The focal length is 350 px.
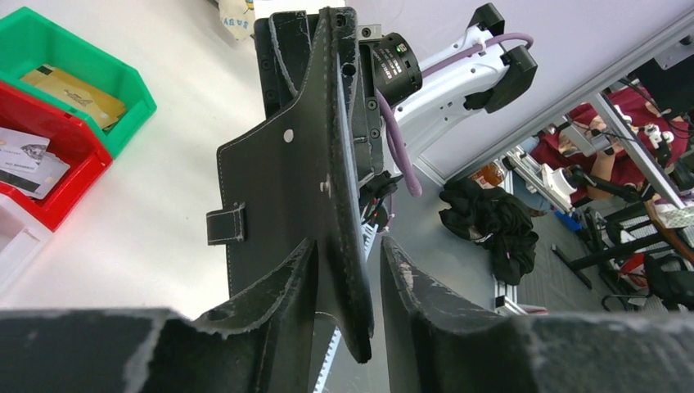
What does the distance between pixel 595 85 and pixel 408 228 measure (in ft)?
1.65

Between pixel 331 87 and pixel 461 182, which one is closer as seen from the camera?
pixel 331 87

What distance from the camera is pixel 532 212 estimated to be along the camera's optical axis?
60.67 inches

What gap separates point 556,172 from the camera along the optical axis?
4.806ft

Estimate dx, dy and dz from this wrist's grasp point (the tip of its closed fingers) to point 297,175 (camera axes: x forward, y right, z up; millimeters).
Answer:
(6, -22, 28)

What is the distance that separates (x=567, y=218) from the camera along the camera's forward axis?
13.065 feet

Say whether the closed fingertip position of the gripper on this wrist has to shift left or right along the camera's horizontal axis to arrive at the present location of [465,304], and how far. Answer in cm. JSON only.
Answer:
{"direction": "right", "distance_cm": 2.7}

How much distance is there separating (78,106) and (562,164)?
167.3 centimetres

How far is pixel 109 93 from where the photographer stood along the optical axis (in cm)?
53.0

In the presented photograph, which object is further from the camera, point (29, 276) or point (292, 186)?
point (29, 276)

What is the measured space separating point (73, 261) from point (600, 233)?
4839 millimetres

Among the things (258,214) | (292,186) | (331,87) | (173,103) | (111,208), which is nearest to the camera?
(331,87)

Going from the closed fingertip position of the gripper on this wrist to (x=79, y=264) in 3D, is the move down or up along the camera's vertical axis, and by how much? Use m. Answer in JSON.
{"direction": "down", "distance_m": 0.062}

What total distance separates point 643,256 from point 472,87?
4376 mm

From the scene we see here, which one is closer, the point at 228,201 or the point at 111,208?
the point at 228,201

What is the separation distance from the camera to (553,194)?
1.46 metres

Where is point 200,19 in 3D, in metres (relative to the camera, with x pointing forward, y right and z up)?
(0.752, -0.325, 0.382)

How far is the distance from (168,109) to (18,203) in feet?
0.94

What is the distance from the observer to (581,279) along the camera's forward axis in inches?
137.00

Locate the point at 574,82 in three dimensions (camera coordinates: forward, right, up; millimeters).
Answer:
(768, 485, 252)

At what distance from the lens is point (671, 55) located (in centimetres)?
78.8

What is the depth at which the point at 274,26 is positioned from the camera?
0.20 metres

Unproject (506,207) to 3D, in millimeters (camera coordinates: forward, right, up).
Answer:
(959, 420, -27)

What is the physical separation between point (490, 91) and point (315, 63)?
1.156 ft

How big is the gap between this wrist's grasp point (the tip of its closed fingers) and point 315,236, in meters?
0.01

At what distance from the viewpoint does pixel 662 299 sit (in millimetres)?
3368

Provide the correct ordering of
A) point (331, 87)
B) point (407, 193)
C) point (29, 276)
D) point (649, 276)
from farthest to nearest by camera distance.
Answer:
1. point (649, 276)
2. point (407, 193)
3. point (29, 276)
4. point (331, 87)
